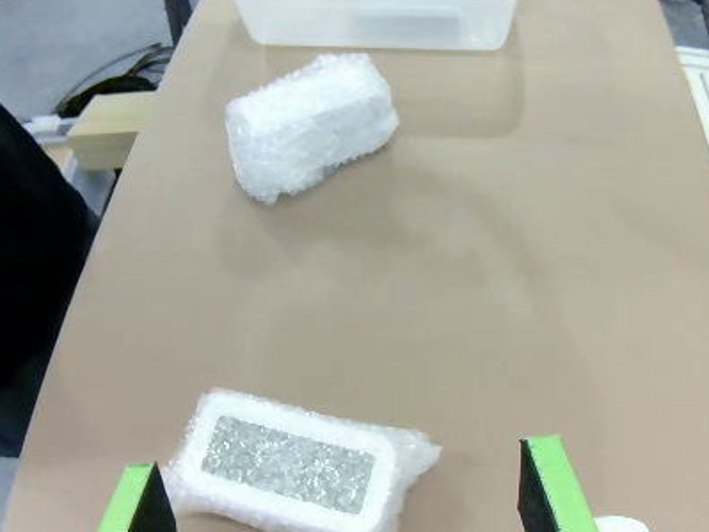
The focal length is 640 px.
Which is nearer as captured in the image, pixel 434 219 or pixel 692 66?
pixel 434 219

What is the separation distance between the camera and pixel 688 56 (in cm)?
86.9

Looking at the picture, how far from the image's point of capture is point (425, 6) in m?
0.62

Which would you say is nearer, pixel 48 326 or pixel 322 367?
pixel 322 367

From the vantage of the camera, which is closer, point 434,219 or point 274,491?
point 274,491

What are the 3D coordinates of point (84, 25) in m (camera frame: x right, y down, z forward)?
(-1.088, -0.984, 2.352)

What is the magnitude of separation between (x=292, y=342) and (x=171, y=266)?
138 millimetres

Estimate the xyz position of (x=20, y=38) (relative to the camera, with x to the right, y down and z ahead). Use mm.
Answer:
(-1410, -980, 2385)

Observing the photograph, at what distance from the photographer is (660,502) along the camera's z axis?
41.2cm

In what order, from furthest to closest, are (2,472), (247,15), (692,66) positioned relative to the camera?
(2,472) → (692,66) → (247,15)

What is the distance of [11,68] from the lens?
227.6cm

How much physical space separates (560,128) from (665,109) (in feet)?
0.42

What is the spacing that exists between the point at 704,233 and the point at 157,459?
508mm

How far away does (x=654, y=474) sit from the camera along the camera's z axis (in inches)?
16.70

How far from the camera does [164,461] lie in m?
0.46

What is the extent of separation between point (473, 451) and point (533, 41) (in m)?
0.47

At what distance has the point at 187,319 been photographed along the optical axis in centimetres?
53.0

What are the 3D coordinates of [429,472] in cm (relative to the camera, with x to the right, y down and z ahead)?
(5.4, 14.7, 44.4)

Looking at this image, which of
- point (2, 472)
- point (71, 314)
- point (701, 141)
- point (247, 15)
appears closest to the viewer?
point (71, 314)

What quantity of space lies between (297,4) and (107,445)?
47.2 cm

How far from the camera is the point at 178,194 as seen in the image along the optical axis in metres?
0.61

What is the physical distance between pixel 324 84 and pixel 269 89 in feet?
0.16

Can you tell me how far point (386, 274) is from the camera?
53.8 centimetres
